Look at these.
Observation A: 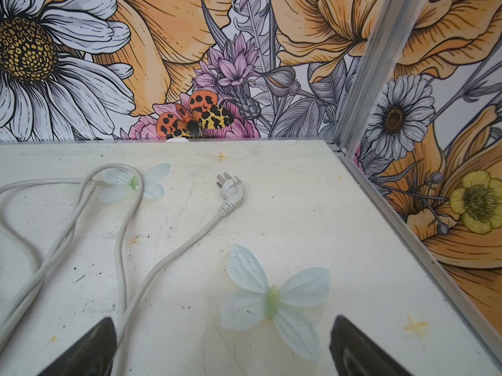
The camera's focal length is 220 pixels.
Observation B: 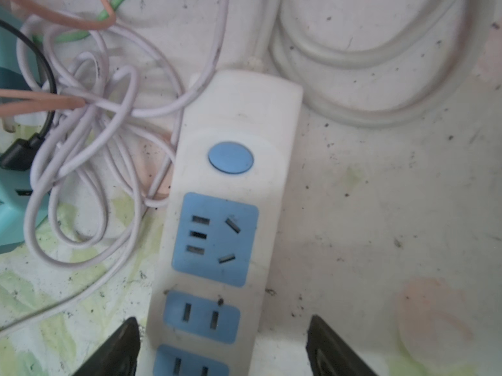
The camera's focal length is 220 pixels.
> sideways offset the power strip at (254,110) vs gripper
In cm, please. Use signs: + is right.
1.5
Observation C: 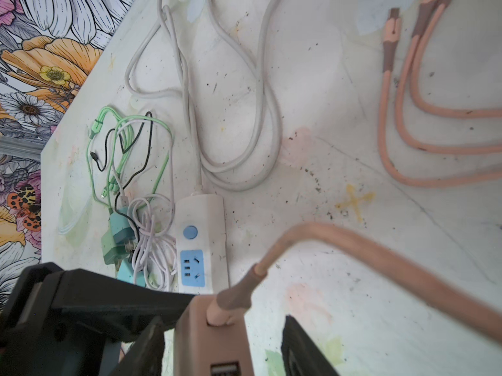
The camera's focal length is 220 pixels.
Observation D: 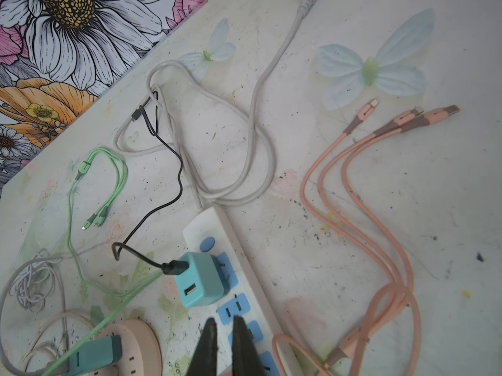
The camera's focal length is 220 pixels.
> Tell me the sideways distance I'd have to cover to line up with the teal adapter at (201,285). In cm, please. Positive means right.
-1.6
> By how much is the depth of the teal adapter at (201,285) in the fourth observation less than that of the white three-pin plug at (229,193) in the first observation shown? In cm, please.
10.6
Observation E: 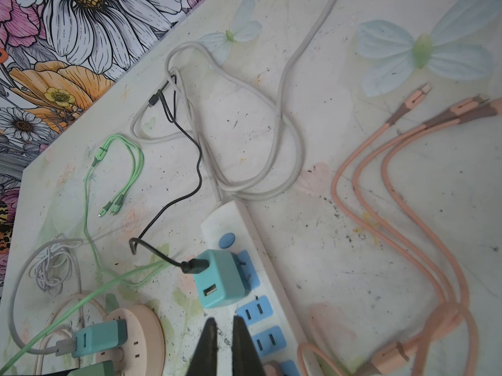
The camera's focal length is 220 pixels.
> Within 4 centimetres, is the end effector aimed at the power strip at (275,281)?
nope
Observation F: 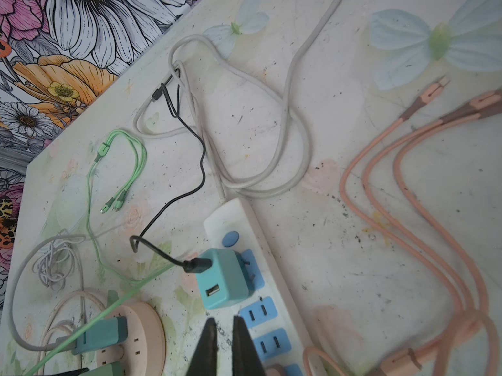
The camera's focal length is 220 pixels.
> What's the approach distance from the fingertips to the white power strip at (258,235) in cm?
11.5
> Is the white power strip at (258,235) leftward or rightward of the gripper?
right
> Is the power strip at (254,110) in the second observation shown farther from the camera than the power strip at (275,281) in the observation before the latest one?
nope
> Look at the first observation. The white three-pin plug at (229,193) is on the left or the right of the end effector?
right
